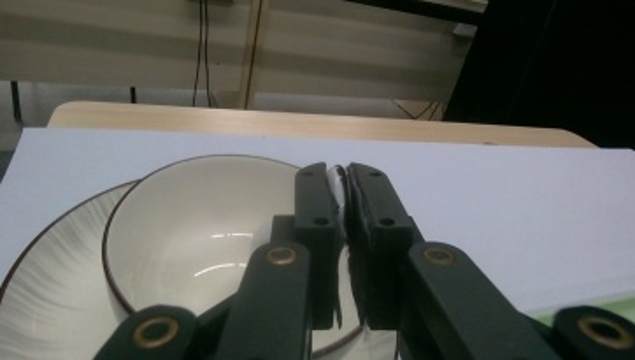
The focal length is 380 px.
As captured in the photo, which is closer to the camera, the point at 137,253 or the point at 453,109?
the point at 137,253

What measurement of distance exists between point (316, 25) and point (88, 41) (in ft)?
2.572

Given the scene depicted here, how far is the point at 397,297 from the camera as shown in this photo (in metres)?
0.081

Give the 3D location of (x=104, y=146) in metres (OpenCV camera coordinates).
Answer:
(-0.176, -0.027, 0.305)

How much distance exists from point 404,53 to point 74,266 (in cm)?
161.6

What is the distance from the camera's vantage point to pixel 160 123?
1.292 feet

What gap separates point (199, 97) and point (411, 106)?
1.216 metres

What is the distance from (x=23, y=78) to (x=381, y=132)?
1.264 metres

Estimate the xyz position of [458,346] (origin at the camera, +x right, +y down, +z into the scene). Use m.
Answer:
(0.019, 0.023, 0.053)

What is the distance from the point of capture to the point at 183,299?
18.2 centimetres

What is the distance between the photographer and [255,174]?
204 millimetres

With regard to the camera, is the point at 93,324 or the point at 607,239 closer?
the point at 93,324

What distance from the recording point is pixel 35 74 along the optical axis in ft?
3.878

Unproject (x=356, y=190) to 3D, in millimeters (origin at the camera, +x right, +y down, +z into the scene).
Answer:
(10, 3, 96)

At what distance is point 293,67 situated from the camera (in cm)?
149.9

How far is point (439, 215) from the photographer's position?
1.101 feet

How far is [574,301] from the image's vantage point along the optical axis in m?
0.283

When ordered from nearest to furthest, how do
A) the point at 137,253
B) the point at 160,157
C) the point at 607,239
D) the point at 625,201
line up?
the point at 137,253 → the point at 160,157 → the point at 607,239 → the point at 625,201

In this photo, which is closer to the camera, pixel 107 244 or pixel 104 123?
pixel 107 244

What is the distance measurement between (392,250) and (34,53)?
1.459m

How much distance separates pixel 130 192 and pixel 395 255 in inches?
4.95

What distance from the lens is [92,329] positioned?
0.174 meters

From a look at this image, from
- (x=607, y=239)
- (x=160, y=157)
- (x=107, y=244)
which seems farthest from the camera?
(x=607, y=239)
